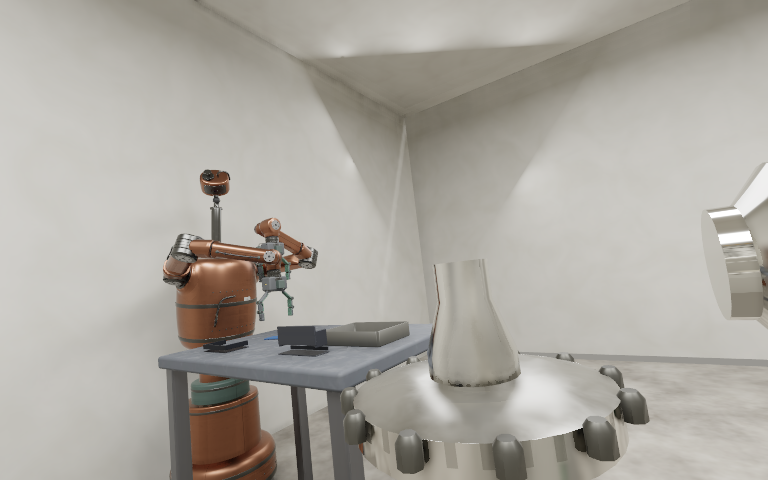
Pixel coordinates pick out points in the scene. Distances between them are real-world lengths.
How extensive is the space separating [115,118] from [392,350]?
208.1 cm

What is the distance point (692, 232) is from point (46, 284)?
4.591 metres

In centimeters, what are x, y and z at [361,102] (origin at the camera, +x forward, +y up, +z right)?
(401.3, 156.0, -25.5)

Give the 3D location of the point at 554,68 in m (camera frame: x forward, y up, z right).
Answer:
(3.827, 1.856, 1.845)

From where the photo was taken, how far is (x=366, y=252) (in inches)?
144.80

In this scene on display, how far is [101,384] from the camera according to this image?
69.94 inches

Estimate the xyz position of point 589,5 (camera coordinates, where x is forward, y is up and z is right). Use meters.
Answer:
(3.013, 1.997, 1.750)

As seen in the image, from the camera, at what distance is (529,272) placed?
3941mm

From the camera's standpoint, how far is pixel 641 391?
2518mm

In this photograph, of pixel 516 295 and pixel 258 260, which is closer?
pixel 258 260

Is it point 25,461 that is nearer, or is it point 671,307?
point 25,461

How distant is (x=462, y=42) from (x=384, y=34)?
77.0 cm

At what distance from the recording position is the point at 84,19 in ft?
6.401

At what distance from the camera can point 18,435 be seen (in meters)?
1.525

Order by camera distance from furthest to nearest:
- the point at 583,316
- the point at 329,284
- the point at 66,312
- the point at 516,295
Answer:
the point at 516,295 → the point at 583,316 → the point at 329,284 → the point at 66,312

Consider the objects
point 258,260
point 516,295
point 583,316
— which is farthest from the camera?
point 516,295

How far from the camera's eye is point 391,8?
110.00 inches

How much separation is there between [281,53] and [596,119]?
123.08 inches

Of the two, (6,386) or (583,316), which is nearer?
(6,386)

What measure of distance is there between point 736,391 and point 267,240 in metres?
3.131

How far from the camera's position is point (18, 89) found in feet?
5.543

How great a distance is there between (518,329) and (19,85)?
4.365 m

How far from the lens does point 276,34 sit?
2938mm
